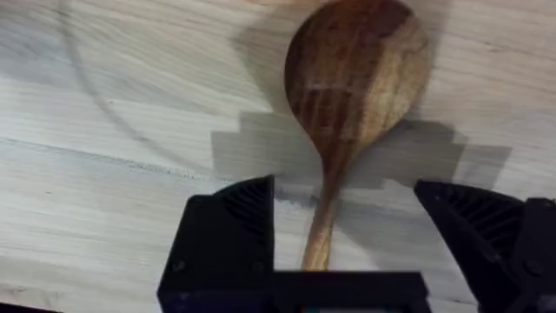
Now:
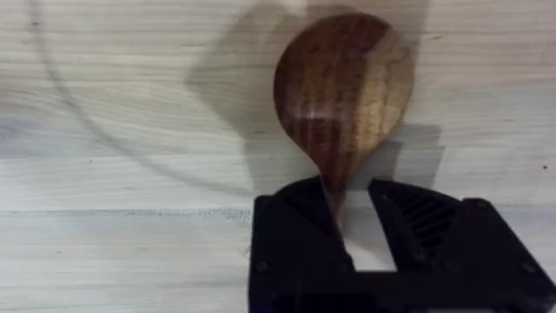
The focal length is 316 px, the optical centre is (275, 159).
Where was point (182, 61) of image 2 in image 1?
[238, 17]
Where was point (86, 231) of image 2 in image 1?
[84, 176]
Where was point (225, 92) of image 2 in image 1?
[272, 59]
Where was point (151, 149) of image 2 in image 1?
[178, 103]
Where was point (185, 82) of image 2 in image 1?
[235, 40]
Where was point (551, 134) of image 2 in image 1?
out of view
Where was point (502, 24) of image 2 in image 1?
out of view
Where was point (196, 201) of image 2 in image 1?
[209, 166]
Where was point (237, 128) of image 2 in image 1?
[273, 99]
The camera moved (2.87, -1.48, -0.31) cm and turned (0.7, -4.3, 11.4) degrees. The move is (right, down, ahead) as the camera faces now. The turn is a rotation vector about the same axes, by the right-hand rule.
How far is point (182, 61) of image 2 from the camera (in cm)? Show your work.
In image 1: (238, 17)
Lens distortion: small
With the camera's turn undone = (238, 17) rotated by (-0.7, 4.3, -11.4) degrees = (235, 30)
Disparity in x = 235 − 182 = 53 px
Pixels from centre = 235 − 275 = -40 px
Depth = (focal length × move right − pixels from centre × move ahead) / disparity = (316 × 2.87 − (-40) × (-0.31)) / 53 = (906.92 − 12.4) / 53 = 894.52 / 53 = 16.9 cm
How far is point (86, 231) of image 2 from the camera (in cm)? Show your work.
In image 1: (84, 176)
Lens distortion: small
With the camera's turn undone = (84, 176) rotated by (-0.7, 4.3, -11.4) degrees = (122, 213)
Disparity in x = 122 − 86 = 36 px
Pixels from centre = 122 − 275 = -153 px
Depth = (focal length × move right − pixels from centre × move ahead) / disparity = (316 × 2.87 − (-153) × (-0.31)) / 36 = (906.92 − 47.43) / 36 = 859.49 / 36 = 23.9 cm
